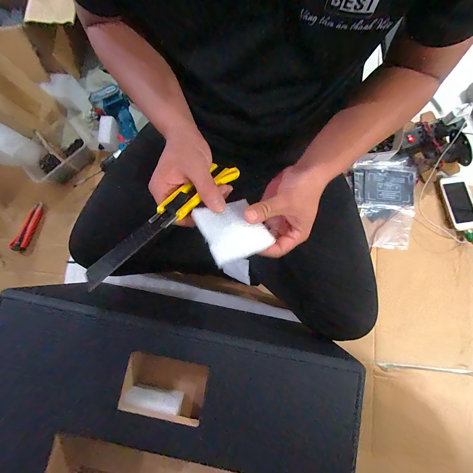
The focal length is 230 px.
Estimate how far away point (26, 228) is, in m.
0.666
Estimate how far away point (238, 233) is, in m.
0.254
